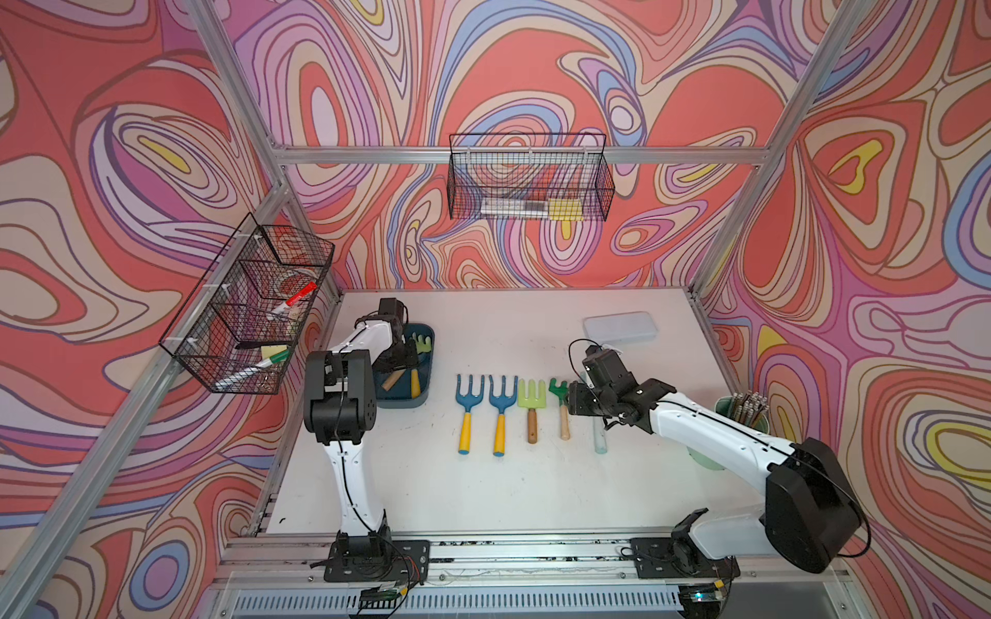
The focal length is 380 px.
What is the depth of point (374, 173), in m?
0.971
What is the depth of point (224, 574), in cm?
74.2
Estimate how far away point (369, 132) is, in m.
0.896
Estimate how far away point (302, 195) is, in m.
1.004
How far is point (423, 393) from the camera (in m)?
0.953
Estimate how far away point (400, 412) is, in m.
0.965
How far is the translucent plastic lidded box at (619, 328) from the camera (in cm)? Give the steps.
Endpoints: (583, 332), (655, 323)
Actual size ≈ 22.0 cm
Size in pixels = √((655 − 583)² + (332 − 323)²) = 73 px
Distance = focal length × actual size ÷ size in pixels = 380 × 22.0 ÷ 73 = 114.5 cm
